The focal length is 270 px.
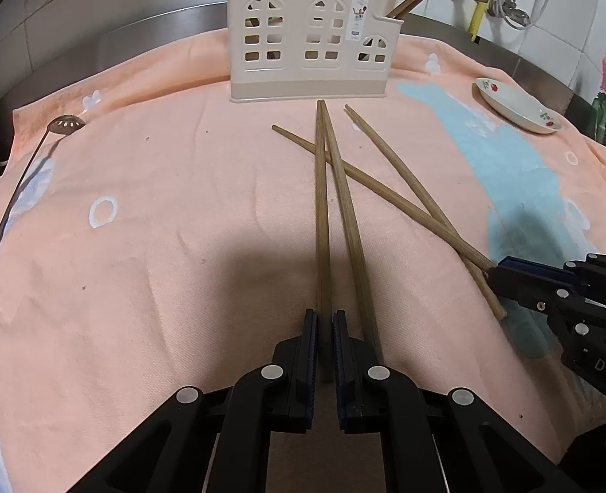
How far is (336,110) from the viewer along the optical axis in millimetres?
259

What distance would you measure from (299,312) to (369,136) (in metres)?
0.175

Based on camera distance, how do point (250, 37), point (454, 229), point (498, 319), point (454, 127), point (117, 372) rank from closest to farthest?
point (117, 372), point (498, 319), point (454, 229), point (250, 37), point (454, 127)

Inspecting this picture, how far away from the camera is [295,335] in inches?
4.78

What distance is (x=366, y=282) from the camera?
139 millimetres

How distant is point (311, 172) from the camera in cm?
19.2

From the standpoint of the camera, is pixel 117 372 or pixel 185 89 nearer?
pixel 117 372

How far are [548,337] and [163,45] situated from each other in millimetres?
495

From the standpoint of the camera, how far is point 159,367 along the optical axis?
10.7 centimetres

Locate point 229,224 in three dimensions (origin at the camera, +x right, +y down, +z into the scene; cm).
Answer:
(-4.4, -1.3, 15.8)

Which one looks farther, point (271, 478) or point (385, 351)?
point (385, 351)

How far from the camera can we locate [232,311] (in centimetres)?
12.7

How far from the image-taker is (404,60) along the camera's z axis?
0.360 metres

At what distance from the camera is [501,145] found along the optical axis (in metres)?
0.262

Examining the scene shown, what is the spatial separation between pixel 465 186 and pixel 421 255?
0.322ft

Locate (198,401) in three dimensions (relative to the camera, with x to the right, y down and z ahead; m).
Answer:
(-0.030, 0.043, 0.064)

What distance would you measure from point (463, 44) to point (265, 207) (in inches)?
20.48

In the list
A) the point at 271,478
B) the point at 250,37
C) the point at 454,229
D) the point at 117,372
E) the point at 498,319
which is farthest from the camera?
the point at 250,37

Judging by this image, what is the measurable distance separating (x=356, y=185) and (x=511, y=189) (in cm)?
16.4

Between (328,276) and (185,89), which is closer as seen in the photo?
(328,276)

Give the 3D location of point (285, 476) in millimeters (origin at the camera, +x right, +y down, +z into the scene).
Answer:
(-9, 94, 83)

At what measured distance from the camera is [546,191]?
213 millimetres

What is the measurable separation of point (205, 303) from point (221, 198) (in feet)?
0.240
